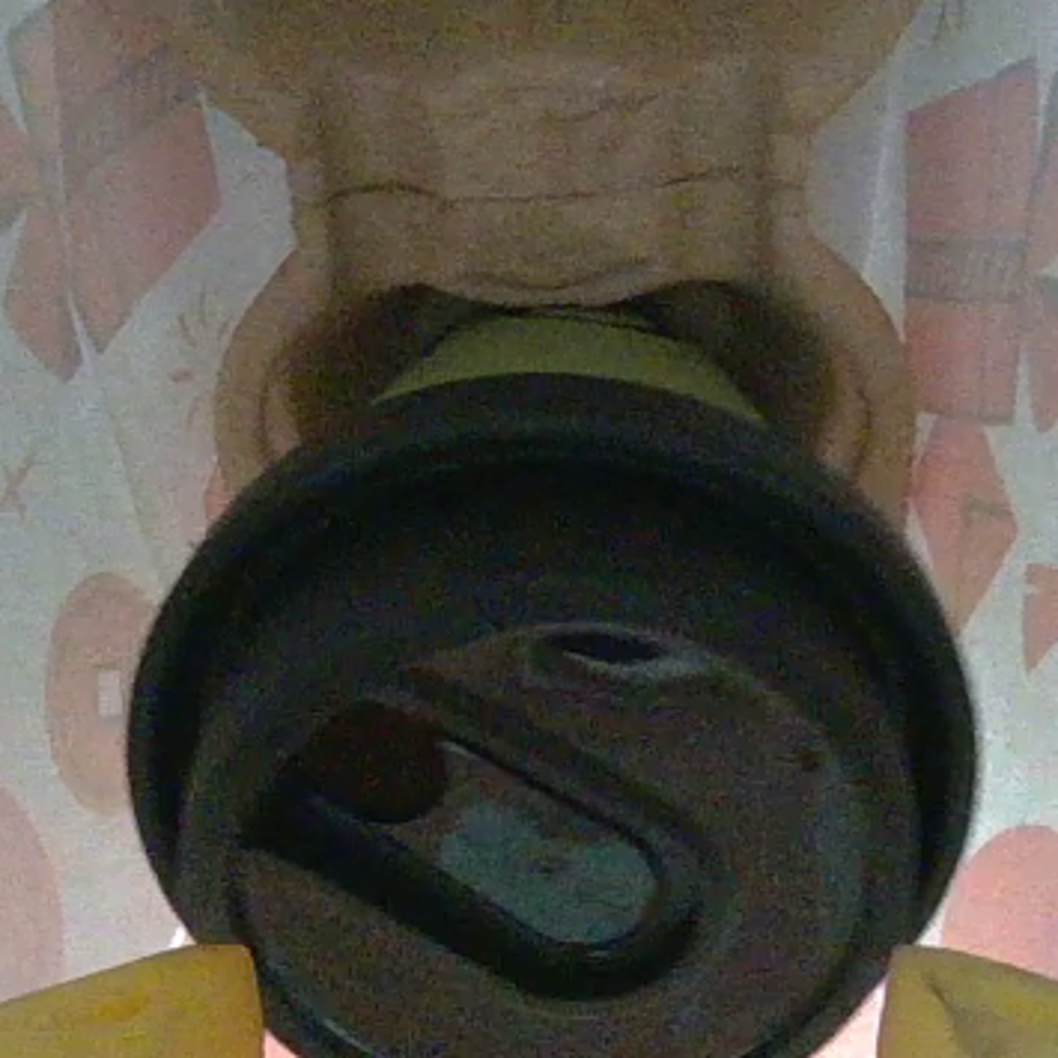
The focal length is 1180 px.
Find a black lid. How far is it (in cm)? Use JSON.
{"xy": [552, 719], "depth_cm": 10.2}
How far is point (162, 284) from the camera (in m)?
0.178
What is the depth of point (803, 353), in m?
0.176
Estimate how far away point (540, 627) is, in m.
0.096
